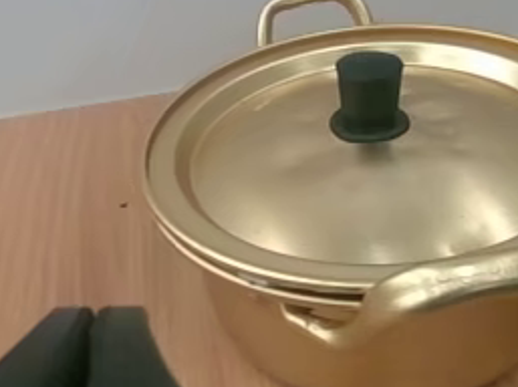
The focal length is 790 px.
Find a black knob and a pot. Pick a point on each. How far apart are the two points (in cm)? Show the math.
Black knob: at (369, 75), depth ~ 26.3 cm
Pot: at (387, 196), depth ~ 24.8 cm
Gap in the image plane ~ 4.0 cm
Depth gap = 26.3 - 24.8 = 1.5 cm
Distance = sqrt(gap in the image plane**2 + depth gap**2) = sqrt(4.0**2 + 1.5**2) = 4.3 cm
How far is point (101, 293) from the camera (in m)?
0.35
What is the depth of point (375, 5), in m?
0.47
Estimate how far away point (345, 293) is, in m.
0.22
